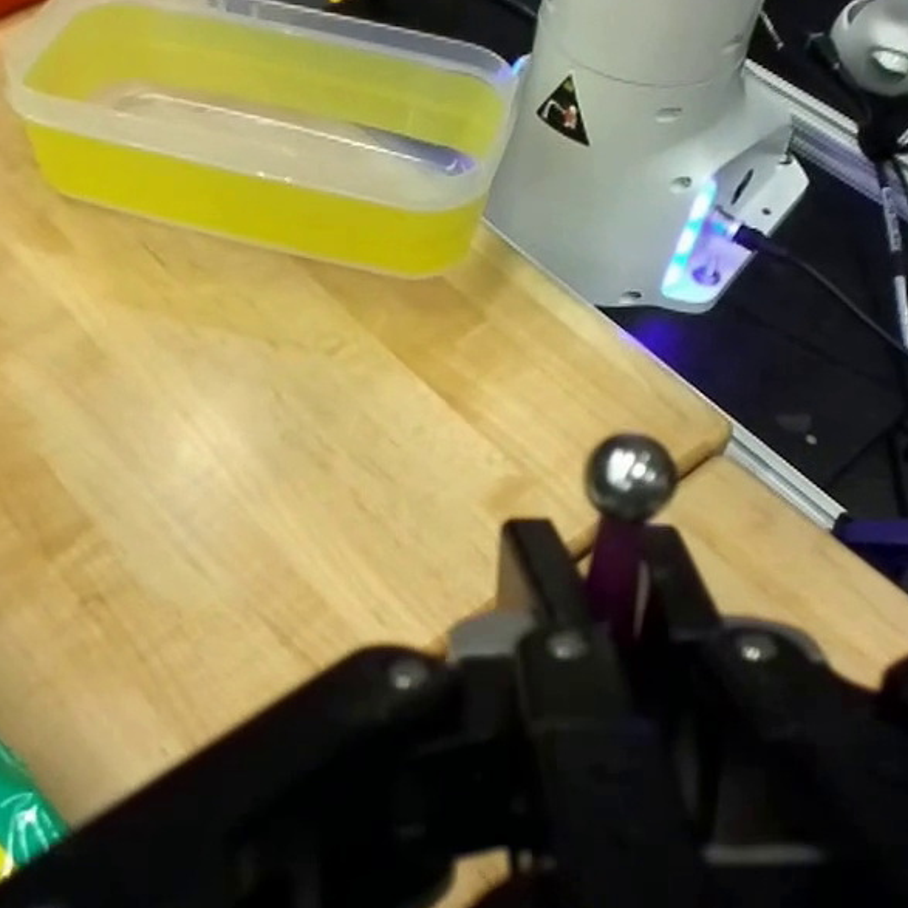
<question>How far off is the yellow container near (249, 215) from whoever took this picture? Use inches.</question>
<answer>roughly 21.0 inches</answer>
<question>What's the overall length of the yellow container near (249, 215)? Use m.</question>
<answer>roughly 0.232 meters</answer>
